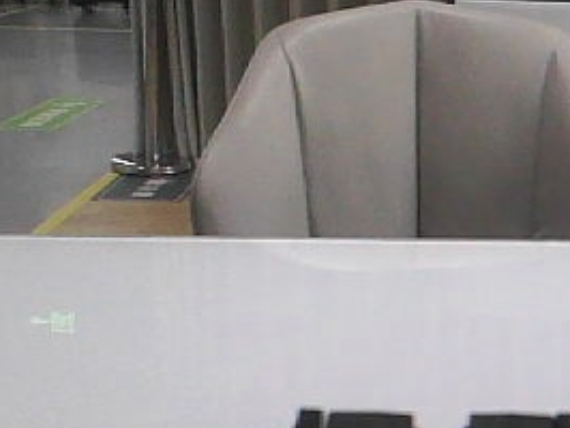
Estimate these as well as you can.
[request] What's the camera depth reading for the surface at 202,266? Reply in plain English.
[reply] The range from the camera to the surface at 202,266 is 0.848 meters.
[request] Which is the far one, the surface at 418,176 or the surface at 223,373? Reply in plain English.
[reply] Of the pair the surface at 418,176 and the surface at 223,373, the one farther out is the surface at 418,176.
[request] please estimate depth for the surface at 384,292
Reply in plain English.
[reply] The distance from the camera to the surface at 384,292 is 0.776 meters.
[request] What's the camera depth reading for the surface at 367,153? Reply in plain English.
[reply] Along the camera's viewing axis, the surface at 367,153 is 1.151 meters out.
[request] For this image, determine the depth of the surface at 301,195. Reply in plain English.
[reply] The surface at 301,195 sits 1.123 meters from the camera.
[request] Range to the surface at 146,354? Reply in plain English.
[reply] Seen from the camera, the surface at 146,354 lies at a depth of 0.687 meters.
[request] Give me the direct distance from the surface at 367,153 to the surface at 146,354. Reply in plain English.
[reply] The Euclidean distance from the surface at 367,153 to the surface at 146,354 measures 0.520 meters.
